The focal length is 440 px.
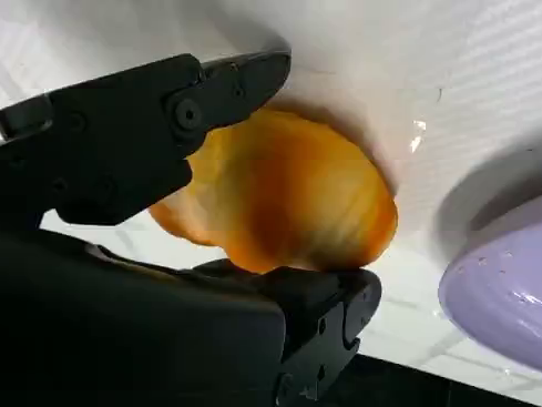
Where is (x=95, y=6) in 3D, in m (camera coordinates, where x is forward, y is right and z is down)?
(0.141, -0.056, -0.064)

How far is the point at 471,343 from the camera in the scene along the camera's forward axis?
311 millimetres

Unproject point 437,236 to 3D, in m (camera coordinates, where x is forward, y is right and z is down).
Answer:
(0.194, 0.075, 0.015)

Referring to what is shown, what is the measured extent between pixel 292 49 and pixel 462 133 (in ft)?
0.20

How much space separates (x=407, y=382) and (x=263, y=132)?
2.347 feet

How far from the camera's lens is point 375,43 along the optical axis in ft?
0.39

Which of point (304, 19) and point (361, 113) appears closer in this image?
point (304, 19)

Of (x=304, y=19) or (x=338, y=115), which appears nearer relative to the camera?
(x=304, y=19)

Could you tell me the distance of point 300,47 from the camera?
0.417ft

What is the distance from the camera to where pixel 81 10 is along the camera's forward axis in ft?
0.48

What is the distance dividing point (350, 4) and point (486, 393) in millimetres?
766

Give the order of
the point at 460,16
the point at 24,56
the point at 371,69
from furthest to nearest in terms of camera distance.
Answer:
1. the point at 24,56
2. the point at 371,69
3. the point at 460,16

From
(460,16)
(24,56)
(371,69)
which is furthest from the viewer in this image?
(24,56)

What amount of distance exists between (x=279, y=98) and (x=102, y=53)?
68 millimetres

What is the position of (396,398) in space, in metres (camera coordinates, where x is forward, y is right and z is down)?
(0.716, 0.209, 0.326)

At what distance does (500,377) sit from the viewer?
0.37 meters

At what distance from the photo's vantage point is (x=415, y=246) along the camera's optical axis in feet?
0.69

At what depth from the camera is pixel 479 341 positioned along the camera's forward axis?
21.8 cm

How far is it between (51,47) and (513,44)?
6.25 inches

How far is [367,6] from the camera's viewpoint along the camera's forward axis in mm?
109

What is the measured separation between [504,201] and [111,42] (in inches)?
6.00

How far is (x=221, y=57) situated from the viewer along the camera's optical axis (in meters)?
0.14

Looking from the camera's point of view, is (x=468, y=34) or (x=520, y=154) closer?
(x=468, y=34)
